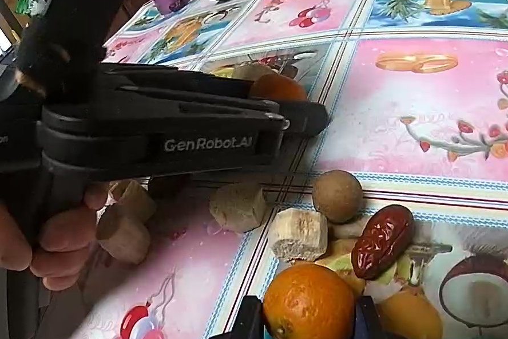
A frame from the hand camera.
Along the camera's left-right direction, which way would the red date have to move to get farther from the orange at pixel <309, 307>: right or left?
[A] left
[B] right
-> B
Which direction, left or right, should a viewer glance to move from the orange at pixel <309, 307> over to the red date in this picture?
[A] left
[B] right
-> B
If rows were numbered upward starting from the bottom edge, which of the orange at pixel <309, 307> or the brown round fruit at pixel <337, 193> would be in a higher-numbered row?
[A] the brown round fruit
[B] the orange
-> A
